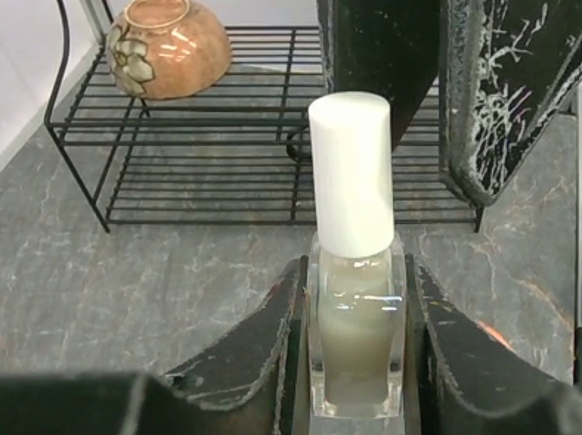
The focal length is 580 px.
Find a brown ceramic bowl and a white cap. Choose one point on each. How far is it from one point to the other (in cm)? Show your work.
Brown ceramic bowl: pixel (169, 43), depth ≈ 56.7 cm
White cap: pixel (350, 171), depth ≈ 11.2 cm
Offset across the image ≈ 24.3 cm
Depth offset = 56.7 - 11.2 = 45.5 cm
Total distance = sqrt(offset across the image^2 + depth offset^2) = sqrt(24.3^2 + 45.5^2) = 51.6 cm
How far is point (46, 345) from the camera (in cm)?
57.4
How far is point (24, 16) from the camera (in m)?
0.765
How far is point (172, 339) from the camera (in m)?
0.579
